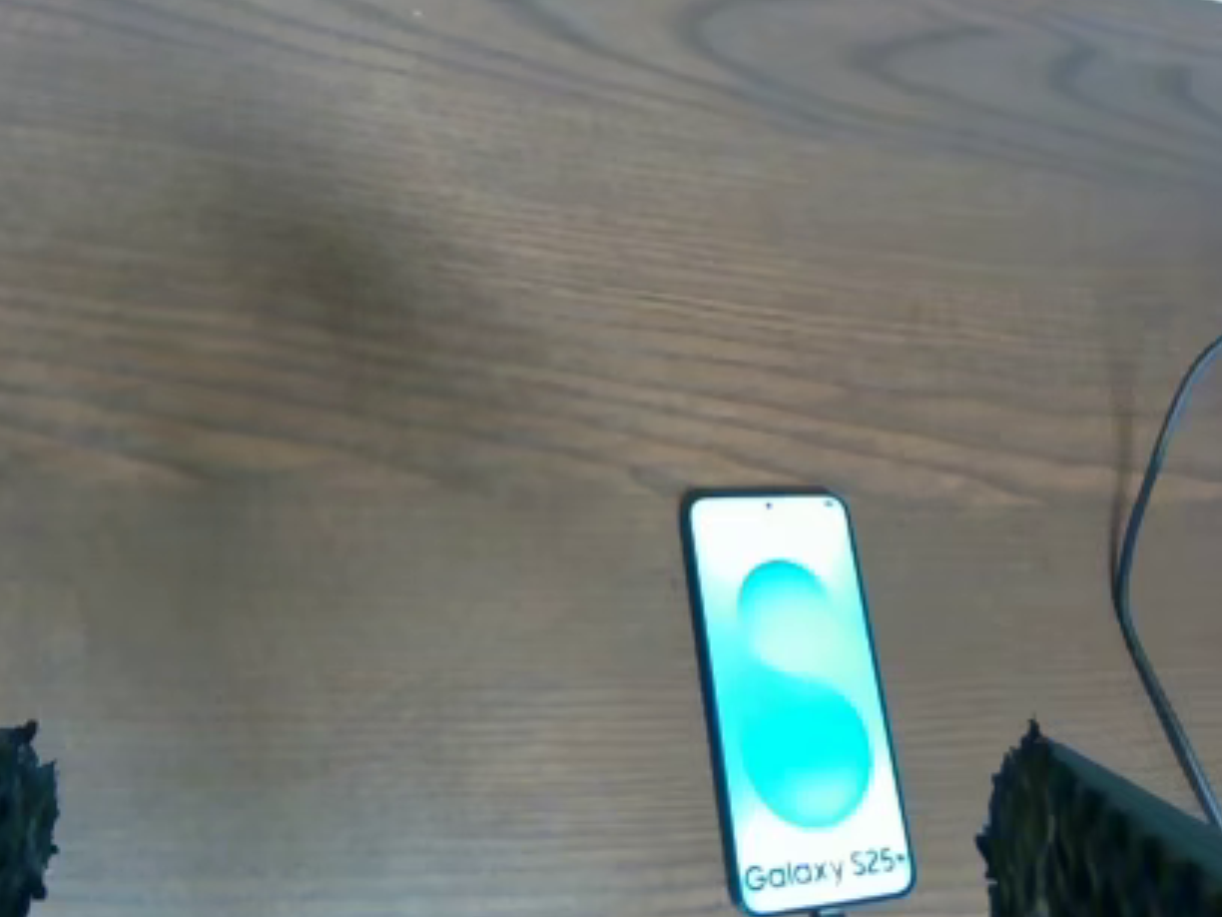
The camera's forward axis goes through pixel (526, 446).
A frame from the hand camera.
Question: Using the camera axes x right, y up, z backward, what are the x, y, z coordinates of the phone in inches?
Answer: (4.2, -5.8, -14.2)

